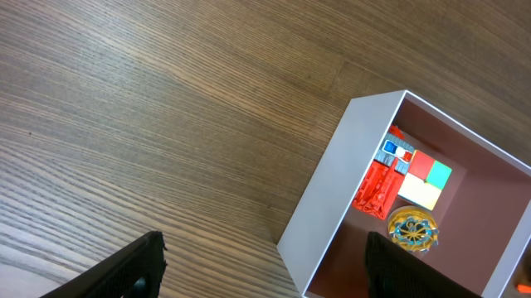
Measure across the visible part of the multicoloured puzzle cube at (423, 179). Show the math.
Real size ≈ 4.9 cm
Edge pixels: (412, 202), (434, 159)
Apparent size = √((434 − 412)² + (202 − 159)²) = 48 px
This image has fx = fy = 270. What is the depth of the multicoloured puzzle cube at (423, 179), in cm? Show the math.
Distance from the camera = focal length × real size / apparent size = 270 × 4.9 / 48 = 27.6 cm
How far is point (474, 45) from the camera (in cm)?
32.8
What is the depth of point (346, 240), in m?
0.32
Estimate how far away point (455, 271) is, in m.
0.31
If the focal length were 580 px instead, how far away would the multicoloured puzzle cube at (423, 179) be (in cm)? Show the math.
Distance from the camera = focal length × real size / apparent size = 580 × 4.9 / 48 = 59.2 cm
